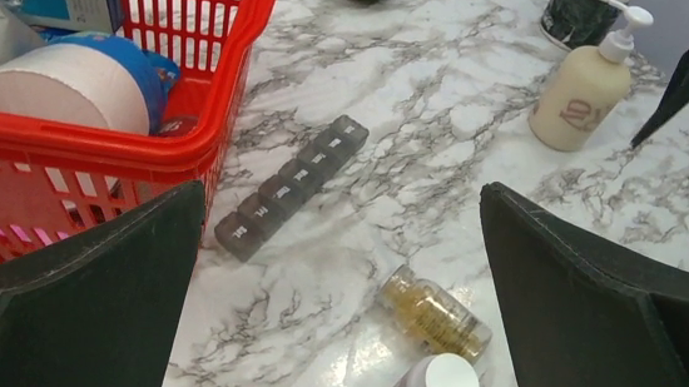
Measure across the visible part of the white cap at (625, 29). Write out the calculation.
Physical span ≈ 6.2 cm
Opposite edges: (617, 63), (632, 6)
Span in pixels = √((632 − 617)² + (63 − 6)²) = 59 px
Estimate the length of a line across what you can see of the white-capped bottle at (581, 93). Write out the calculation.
Physical span ≈ 19.0 cm
Opposite edges: (542, 141), (648, 11)
Span in pixels = √((648 − 542)² + (141 − 11)²) = 168 px
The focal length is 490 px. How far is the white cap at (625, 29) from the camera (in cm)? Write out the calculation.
Depth = focal length × physical span ÷ span in pixels = 490 × 6.2 ÷ 59 = 51.5 cm
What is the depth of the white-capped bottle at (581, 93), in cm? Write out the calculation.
Depth = focal length × physical span ÷ span in pixels = 490 × 19.0 ÷ 168 = 55.4 cm
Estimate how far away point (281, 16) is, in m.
0.688
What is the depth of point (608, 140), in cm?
65.4
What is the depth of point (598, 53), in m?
0.547
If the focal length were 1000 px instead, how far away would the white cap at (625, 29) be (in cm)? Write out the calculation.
Depth = focal length × physical span ÷ span in pixels = 1000 × 6.2 ÷ 59 = 105.1 cm
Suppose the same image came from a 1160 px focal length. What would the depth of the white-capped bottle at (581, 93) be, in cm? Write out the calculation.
Depth = focal length × physical span ÷ span in pixels = 1160 × 19.0 ÷ 168 = 131.2 cm
